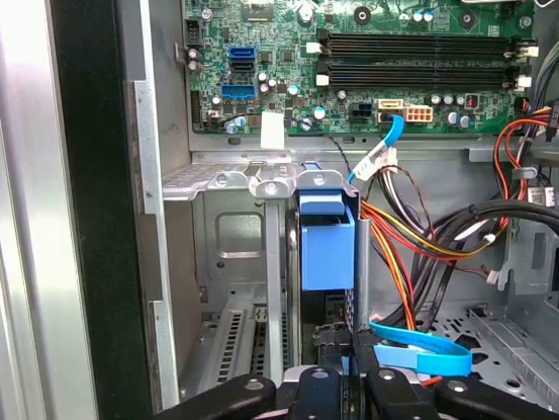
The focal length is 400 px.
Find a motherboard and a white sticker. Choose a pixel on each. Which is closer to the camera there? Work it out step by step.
Motherboard: at (341, 42), depth ≈ 27.5 cm
White sticker: at (271, 118), depth ≈ 23.8 cm
Comparison: 23.8 < 27.5
Closer to the camera: white sticker
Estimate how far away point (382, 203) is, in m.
0.312
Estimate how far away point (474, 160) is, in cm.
30.9
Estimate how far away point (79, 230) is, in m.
0.132
